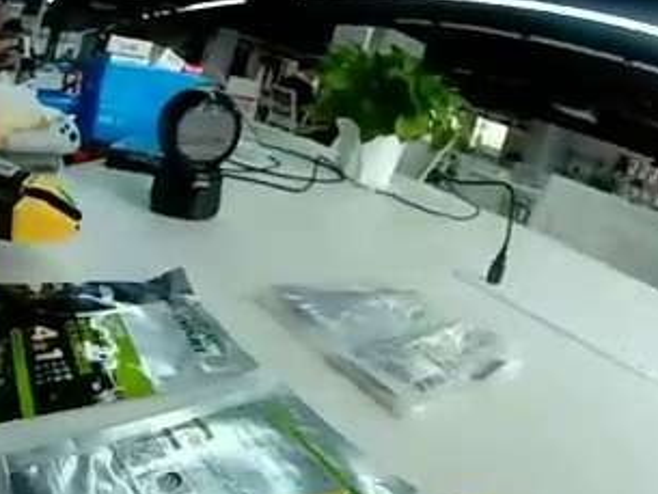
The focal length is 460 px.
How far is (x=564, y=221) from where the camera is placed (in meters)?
1.051

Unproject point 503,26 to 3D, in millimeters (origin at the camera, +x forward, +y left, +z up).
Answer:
(4395, -1820, 2499)

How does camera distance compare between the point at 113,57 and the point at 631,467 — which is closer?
the point at 631,467

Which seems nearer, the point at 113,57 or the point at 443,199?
the point at 113,57

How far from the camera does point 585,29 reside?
3754mm

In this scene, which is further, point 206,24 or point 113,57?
point 206,24

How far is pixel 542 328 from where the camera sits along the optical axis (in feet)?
1.349

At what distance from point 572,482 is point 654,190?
17.980 feet

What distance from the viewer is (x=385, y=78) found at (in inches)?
34.89

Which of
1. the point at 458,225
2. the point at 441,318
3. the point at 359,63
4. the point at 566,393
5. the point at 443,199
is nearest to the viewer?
the point at 566,393

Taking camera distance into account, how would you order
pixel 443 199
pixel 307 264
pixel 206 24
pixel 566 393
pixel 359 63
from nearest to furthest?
1. pixel 566 393
2. pixel 307 264
3. pixel 359 63
4. pixel 443 199
5. pixel 206 24

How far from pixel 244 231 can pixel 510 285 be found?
320 mm

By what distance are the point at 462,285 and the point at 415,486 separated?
32.5 centimetres

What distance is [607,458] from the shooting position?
8.57 inches

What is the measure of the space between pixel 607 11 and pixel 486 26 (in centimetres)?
157.6

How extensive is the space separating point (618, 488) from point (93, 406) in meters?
0.276

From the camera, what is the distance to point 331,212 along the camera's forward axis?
25.53 inches

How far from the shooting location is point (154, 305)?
27.4cm

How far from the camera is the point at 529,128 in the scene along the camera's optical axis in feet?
16.299

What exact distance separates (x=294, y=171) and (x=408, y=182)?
0.413 meters

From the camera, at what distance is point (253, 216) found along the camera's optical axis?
0.533m

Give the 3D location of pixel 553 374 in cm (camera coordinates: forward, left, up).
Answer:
(31.9, -17.5, -10.1)

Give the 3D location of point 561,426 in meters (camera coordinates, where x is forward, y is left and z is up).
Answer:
(0.248, -0.146, -0.115)
